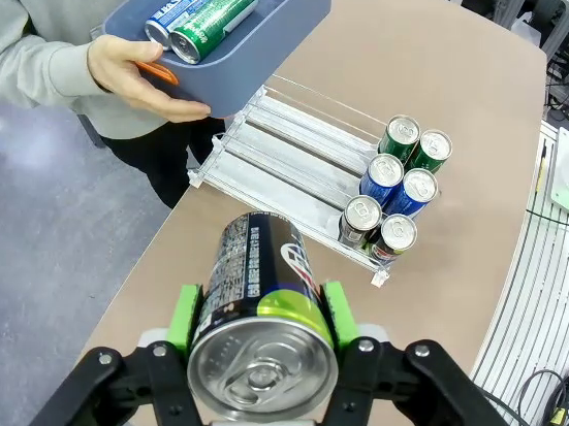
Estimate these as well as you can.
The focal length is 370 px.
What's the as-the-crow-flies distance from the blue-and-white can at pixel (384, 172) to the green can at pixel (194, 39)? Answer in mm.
Somewhere around 309 millimeters.

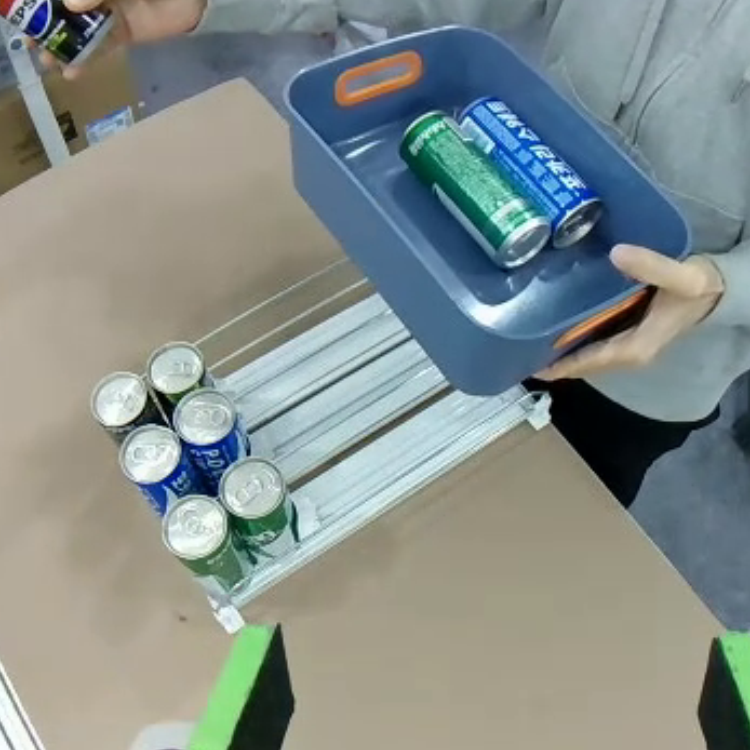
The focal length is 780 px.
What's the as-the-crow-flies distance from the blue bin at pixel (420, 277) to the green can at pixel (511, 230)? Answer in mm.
Somewhere around 89 millimeters.

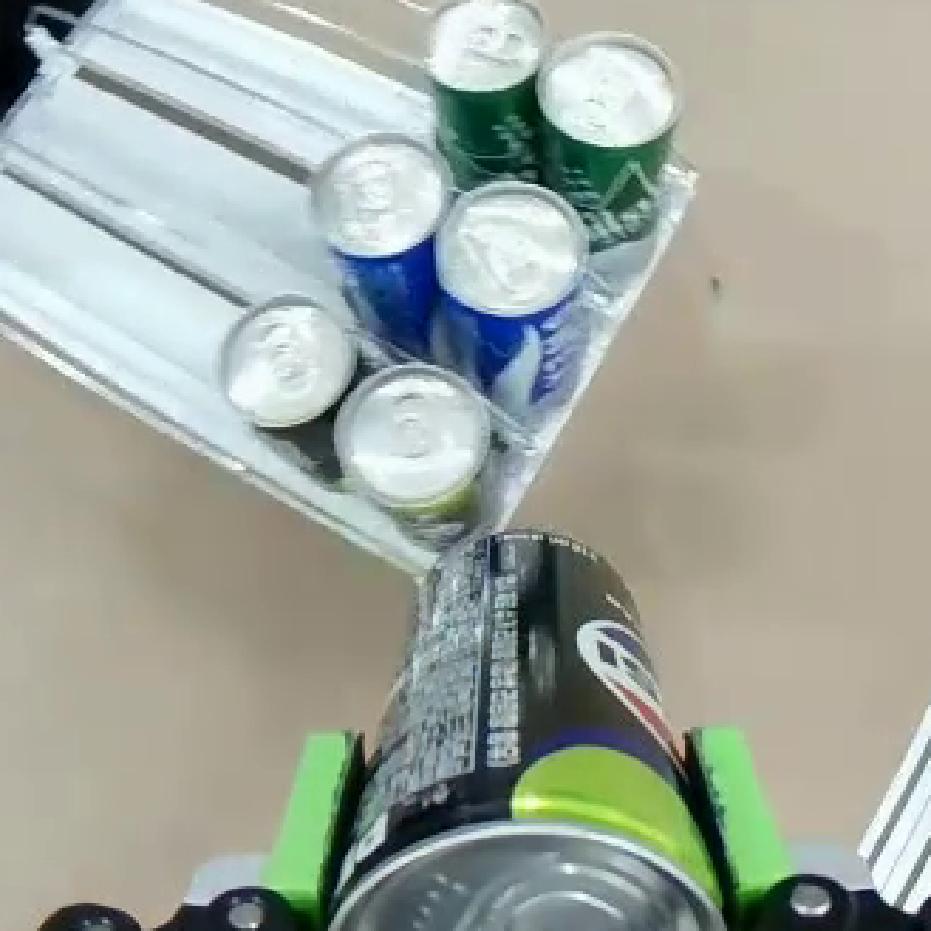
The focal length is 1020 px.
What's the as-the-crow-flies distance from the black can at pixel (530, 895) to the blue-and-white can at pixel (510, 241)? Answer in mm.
Somewhere around 275 millimeters.

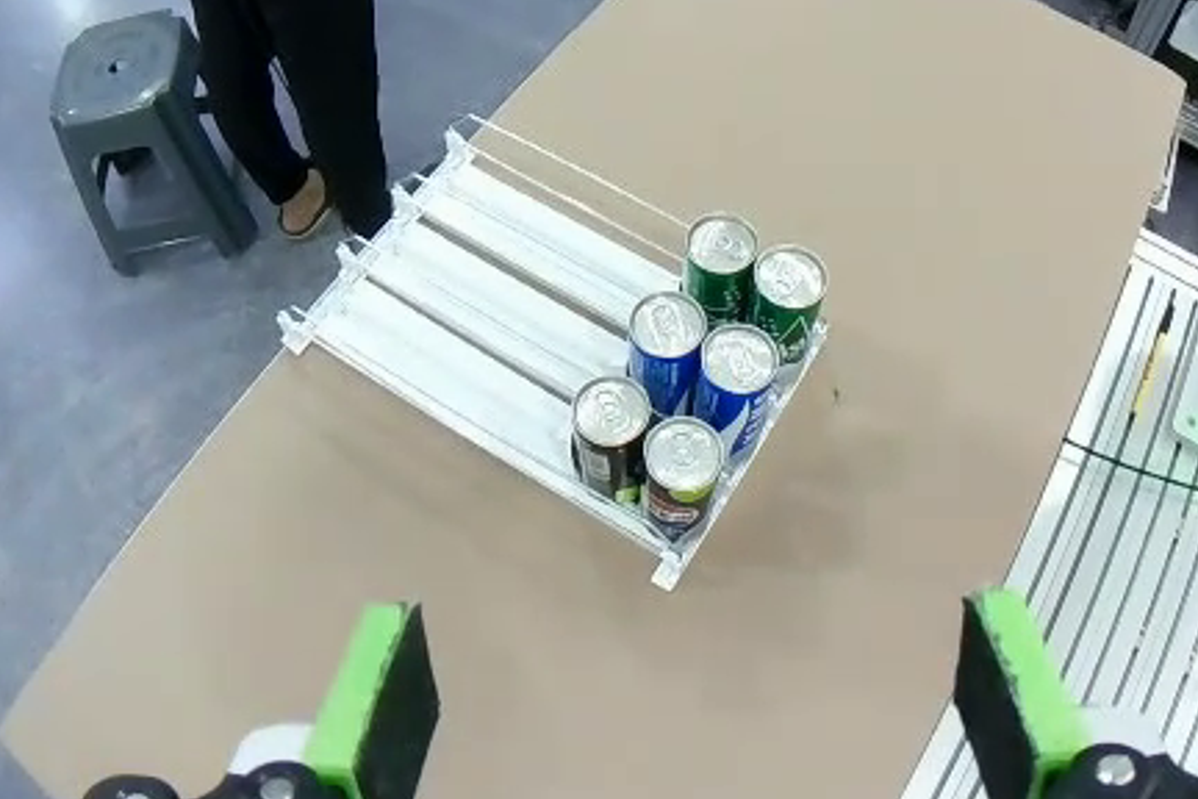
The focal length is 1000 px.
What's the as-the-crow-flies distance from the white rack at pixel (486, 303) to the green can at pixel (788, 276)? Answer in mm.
Somewhere around 271 millimeters.

